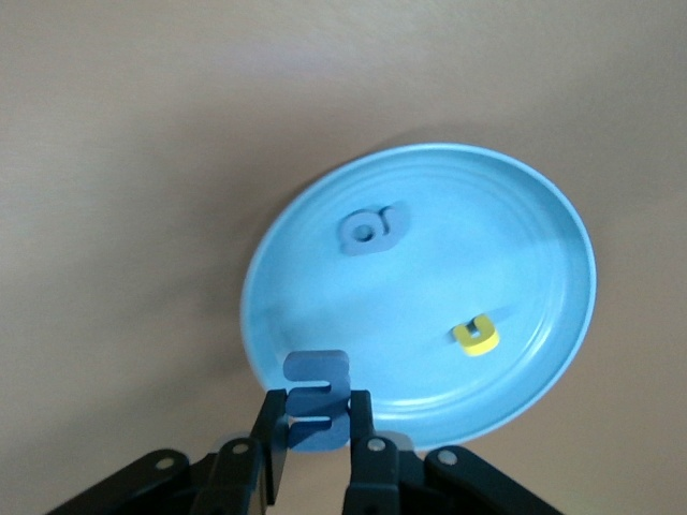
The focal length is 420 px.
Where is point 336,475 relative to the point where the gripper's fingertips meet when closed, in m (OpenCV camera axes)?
(0.004, 0.105, 0.151)

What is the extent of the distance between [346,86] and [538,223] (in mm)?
128

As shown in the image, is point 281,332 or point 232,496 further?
point 281,332

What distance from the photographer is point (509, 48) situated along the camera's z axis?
20.2cm

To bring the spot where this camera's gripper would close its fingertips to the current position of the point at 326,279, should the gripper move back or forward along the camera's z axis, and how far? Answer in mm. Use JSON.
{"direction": "forward", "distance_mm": 79}

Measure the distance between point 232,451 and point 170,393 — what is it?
0.606 feet

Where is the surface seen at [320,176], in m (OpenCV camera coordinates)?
(-0.014, -0.044, 0.222)

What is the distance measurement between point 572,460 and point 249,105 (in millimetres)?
346

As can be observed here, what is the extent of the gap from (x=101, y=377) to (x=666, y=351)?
379 mm

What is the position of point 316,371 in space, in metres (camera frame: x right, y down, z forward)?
(-0.011, 0.040, 0.148)

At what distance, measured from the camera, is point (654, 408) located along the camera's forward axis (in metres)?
0.30

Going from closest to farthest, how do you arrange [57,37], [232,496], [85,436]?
[232,496] → [57,37] → [85,436]

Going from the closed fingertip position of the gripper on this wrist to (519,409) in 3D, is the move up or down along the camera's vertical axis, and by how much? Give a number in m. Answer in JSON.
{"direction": "down", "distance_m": 0.036}

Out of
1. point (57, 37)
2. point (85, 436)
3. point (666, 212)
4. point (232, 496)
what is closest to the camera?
point (232, 496)

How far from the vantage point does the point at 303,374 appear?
149 millimetres

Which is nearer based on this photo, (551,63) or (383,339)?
(551,63)

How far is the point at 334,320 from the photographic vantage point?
0.834 feet

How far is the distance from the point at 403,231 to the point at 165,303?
0.481 feet

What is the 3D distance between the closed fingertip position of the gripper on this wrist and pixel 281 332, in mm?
91

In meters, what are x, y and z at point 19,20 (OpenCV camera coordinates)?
(-0.147, -0.107, 0.186)

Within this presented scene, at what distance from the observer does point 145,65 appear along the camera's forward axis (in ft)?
0.64

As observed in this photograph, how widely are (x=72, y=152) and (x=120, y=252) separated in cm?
5.7

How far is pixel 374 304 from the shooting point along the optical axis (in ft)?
0.83

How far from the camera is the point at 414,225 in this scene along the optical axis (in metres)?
0.23

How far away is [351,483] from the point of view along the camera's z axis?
0.306 ft

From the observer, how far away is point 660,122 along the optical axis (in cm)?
22.0

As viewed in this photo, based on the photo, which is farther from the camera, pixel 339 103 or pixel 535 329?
pixel 535 329
